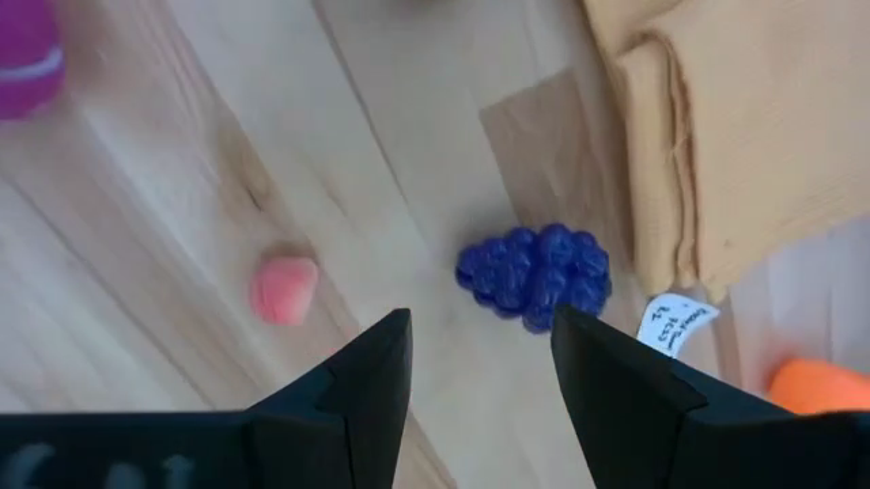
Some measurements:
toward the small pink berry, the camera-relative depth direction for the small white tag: closer
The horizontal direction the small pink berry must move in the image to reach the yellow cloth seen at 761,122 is right.
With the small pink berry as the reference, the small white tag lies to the right in the picture.
